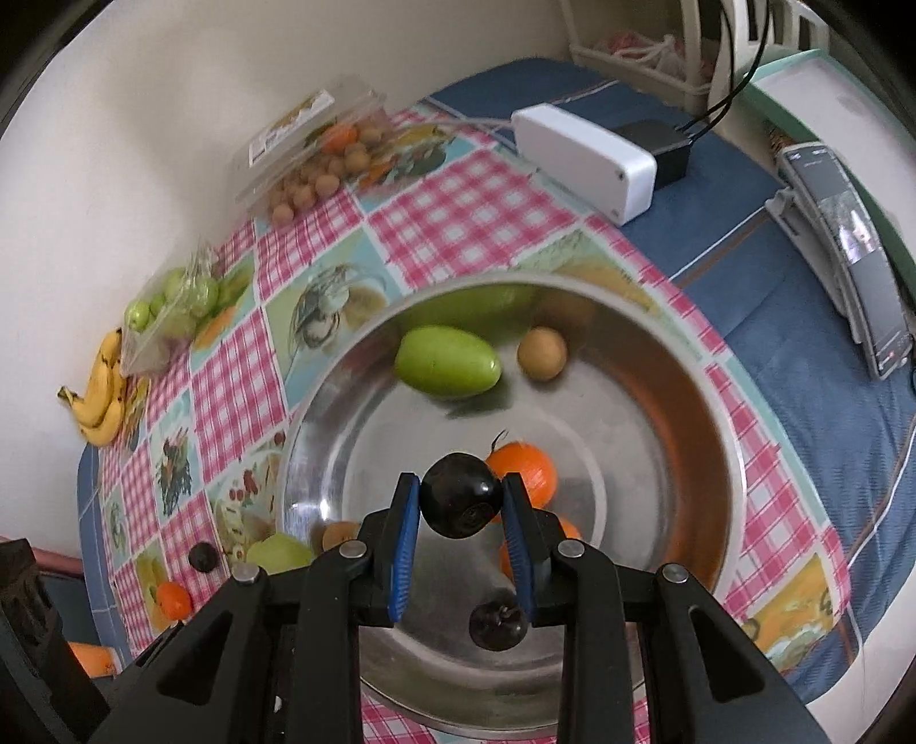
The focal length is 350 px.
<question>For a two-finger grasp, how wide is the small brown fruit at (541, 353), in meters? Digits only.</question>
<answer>0.025</answer>
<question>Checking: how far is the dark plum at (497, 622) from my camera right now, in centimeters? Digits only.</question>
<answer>13.1</answer>
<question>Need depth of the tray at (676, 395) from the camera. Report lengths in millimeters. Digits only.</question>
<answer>134</answer>
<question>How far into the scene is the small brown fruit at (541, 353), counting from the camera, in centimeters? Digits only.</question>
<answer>16.1</answer>
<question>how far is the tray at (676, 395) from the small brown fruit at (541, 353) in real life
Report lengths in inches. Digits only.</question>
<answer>2.6</answer>
